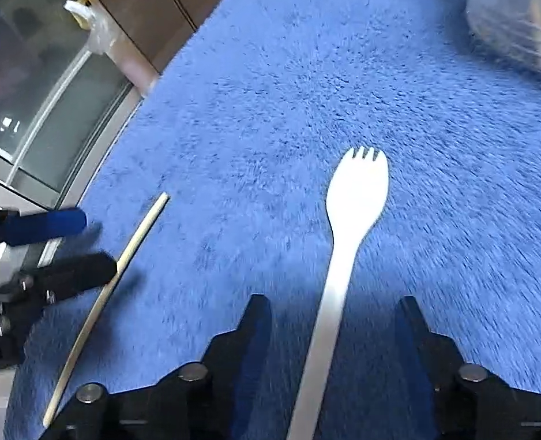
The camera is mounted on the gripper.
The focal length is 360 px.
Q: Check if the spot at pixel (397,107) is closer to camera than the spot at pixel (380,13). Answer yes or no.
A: yes
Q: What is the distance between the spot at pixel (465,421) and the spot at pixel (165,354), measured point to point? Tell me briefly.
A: Roughly 5.7 inches in a straight line.
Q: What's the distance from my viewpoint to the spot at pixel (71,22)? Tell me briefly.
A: 28.6 inches or so.
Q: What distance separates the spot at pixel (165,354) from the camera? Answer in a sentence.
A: Its depth is about 6.6 inches.
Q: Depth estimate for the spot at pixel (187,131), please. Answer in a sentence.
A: It's about 8.4 inches away.
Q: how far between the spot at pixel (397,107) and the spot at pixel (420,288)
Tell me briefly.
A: Estimated: 3.6 inches.
